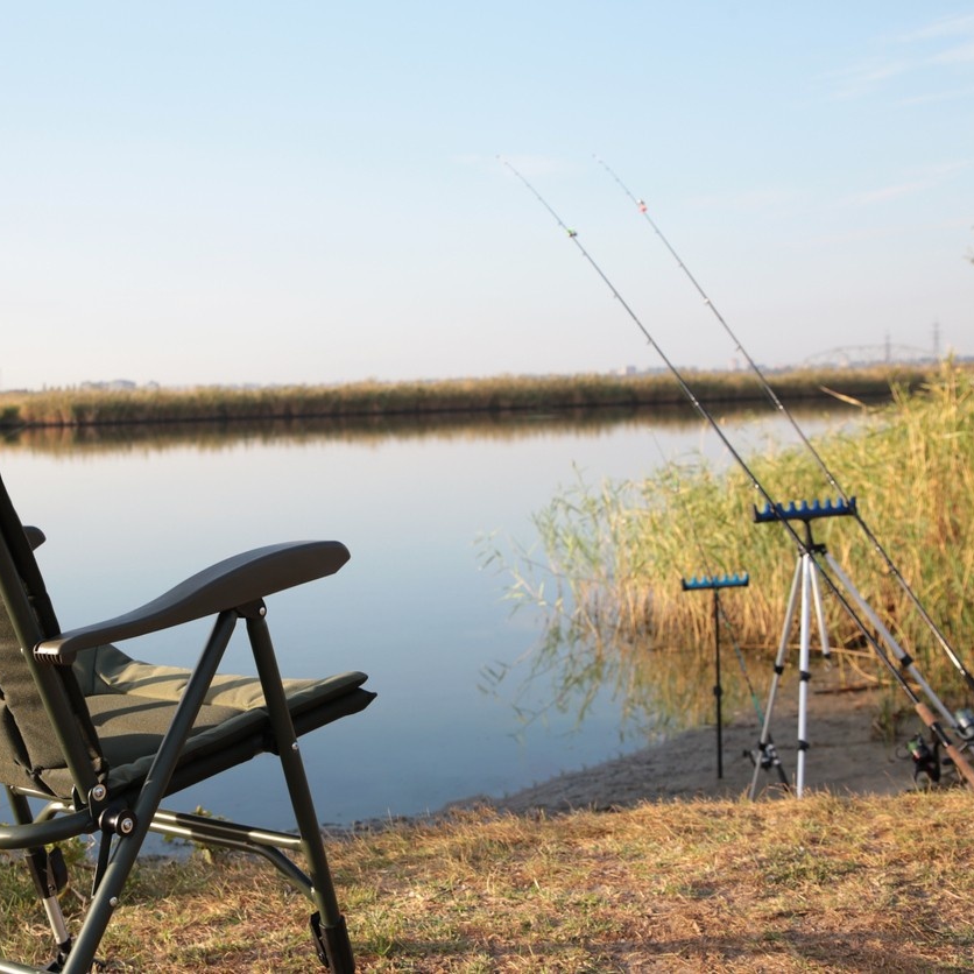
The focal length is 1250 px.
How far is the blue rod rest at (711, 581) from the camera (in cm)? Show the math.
Edge pixels: (680, 586), (749, 580)
Actual size ≈ 25.0 cm
Apparent size = √((749 − 680)² + (586 − 580)²) = 69 px
Distance = focal length × actual size / apparent size = 1250 × 25.0 / 69 = 452.9 cm
